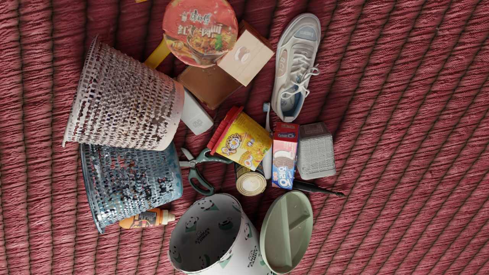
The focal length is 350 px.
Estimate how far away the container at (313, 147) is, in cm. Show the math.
Edges: (316, 122), (316, 178)
Physical span across the view ≈ 14.1 cm
Span in the image = 178 - 122 = 56 px
Distance from the camera = focal length · physical span / span in the image = 350 · 14.1 / 56 = 88.1 cm
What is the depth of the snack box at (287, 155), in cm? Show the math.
Edges: (287, 123), (281, 188)
Physical span across the view ≈ 16.1 cm
Span in the image = √((287 - 281)² + (188 - 123)²) = 65 px
Distance from the camera = focal length · physical span / span in the image = 350 · 16.1 / 65 = 86.7 cm
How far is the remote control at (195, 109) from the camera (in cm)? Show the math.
Edges: (184, 89), (213, 124)
Physical span across the view ≈ 10.8 cm
Span in the image = √((213 - 184)² + (124 - 89)²) = 45 px
Distance from the camera = focal length · physical span / span in the image = 350 · 10.8 / 45 = 84.0 cm
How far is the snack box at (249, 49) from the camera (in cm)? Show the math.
Edges: (260, 34), (228, 74)
Physical span across the view ≈ 10.7 cm
Span in the image = √((260 - 228)² + (74 - 34)²) = 51 px
Distance from the camera = focal length · physical span / span in the image = 350 · 10.7 / 51 = 73.4 cm
